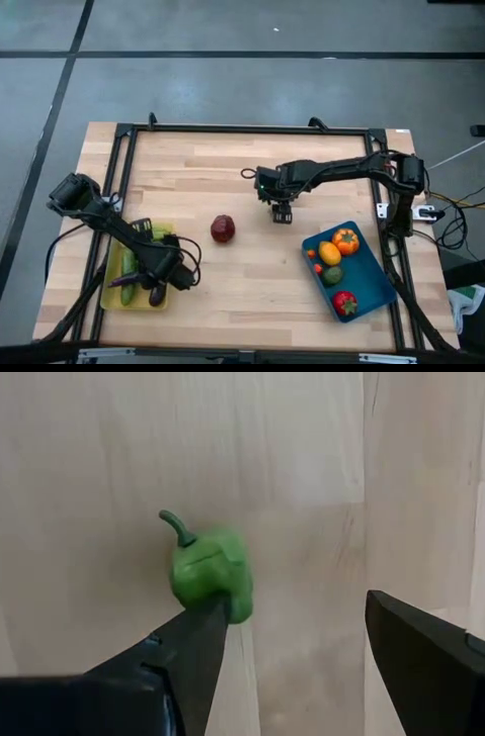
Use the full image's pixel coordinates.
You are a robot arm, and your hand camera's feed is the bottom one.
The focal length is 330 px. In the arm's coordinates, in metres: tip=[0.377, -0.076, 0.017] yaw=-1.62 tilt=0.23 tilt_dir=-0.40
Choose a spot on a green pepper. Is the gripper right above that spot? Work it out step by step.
Green pepper: pixel (210, 574)
Spot straight below the gripper: (281, 595)
Gap right in the image ≈ -0.026 m
Gap up in the image ≈ 0.014 m
Image right, in the arm's axes = (cos(yaw), sin(yaw)) = (cos(-1.62), sin(-1.62)) = (-0.049, -0.999)
Image up, in the arm's axes = (-sin(yaw), cos(yaw)) = (0.999, -0.049)
Move = gap right * image right + gap up * image up = -0.026 * (-0.049, -0.999) + 0.014 * (0.999, -0.049) = (0.015, 0.025) m
New position = tip + move = (0.377, -0.076) + (0.015, 0.025) = (0.392, -0.051) m
Length of the move = sqrt(0.015^2 + 0.025^2) = 0.029 m
Lined up (within 0.02 m)? 0.029 >= 0.02, so no
